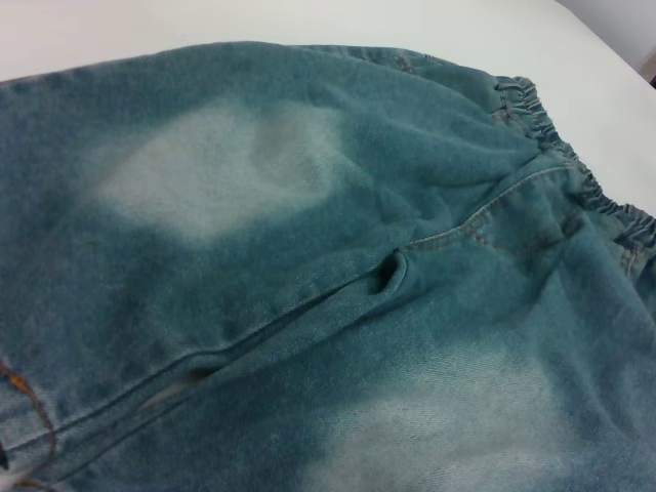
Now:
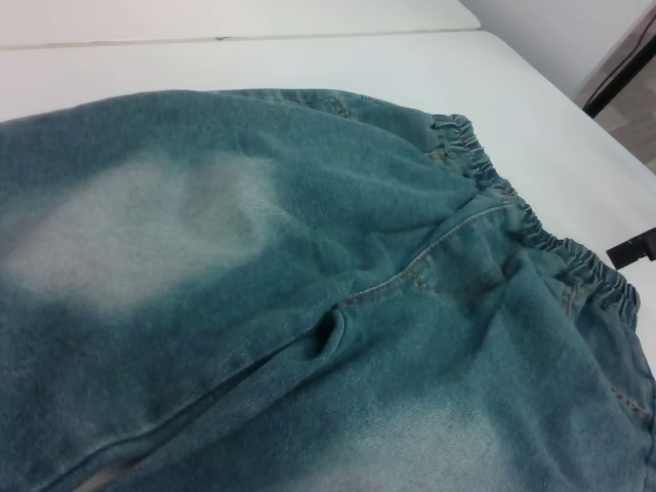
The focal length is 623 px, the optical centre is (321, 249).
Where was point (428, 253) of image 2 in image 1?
[488, 209]
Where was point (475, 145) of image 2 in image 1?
[538, 107]
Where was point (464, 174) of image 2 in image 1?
[526, 135]
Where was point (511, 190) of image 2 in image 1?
[573, 154]
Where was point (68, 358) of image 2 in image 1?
[155, 276]
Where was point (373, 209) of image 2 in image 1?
[435, 164]
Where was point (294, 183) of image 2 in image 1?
[360, 135]
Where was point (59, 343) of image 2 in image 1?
[148, 263]
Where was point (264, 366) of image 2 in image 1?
[331, 298]
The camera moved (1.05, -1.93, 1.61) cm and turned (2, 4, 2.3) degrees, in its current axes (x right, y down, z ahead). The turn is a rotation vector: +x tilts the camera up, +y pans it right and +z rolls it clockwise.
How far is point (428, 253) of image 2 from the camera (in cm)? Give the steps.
Match in image 1: (488, 209)
Lens distortion: small
Without the rotation = (488, 209) rotated by (-2, -4, -2.3) degrees = (441, 226)
Parallax in y = 226 - 253 = -27 px
Pixels from centre = 226 - 249 = -23 px
Depth = (focal length × move down - pixels from centre × move ahead) / parallax = (623 × (-1.93) - (-23) × 1.61) / (-27) = (-1202.39 - (-37.03)) / (-27) = -1165.36 / (-27) = 43.2 cm
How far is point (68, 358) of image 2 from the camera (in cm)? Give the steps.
Match in image 1: (155, 276)
Lens distortion: small
Without the rotation = (155, 276) rotated by (-2, -4, -2.3) degrees = (109, 306)
Parallax in y = 306 - 358 = -52 px
Pixels from centre = 306 - 249 = 57 px
Depth = (focal length × move down - pixels from centre × move ahead) / parallax = (623 × (-1.93) - 57 × 1.61) / (-52) = (-1202.39 - 91.77) / (-52) = -1294.16 / (-52) = 24.9 cm
